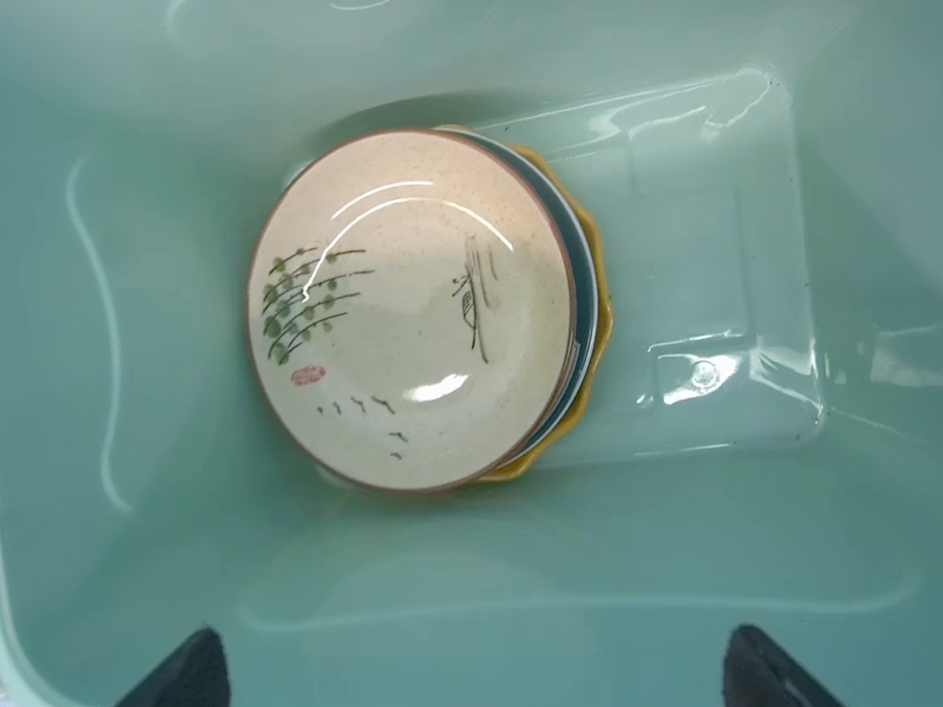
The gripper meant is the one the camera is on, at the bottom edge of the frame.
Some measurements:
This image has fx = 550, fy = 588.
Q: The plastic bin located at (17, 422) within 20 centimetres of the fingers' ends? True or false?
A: true
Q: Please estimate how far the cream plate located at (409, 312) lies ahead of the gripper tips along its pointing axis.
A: Roughly 20.7 centimetres.
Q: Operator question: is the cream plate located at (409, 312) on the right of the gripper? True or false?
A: false
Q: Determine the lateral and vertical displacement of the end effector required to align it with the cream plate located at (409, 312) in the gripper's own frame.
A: 2.8 centimetres to the left, then 2.6 centimetres down.
